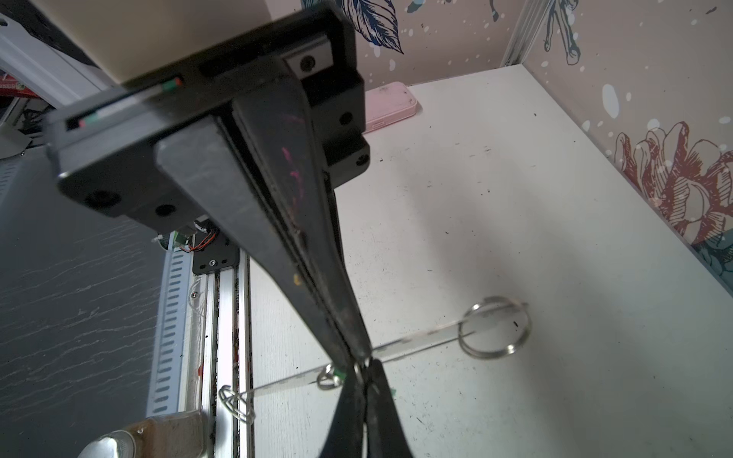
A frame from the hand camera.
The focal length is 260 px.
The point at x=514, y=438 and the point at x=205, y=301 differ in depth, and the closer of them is the point at x=514, y=438.
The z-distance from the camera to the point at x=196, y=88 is 7.5 cm.
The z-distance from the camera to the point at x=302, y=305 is 7.1 cm.
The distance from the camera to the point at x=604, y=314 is 37.7 cm.
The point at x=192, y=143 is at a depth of 7.0 cm.
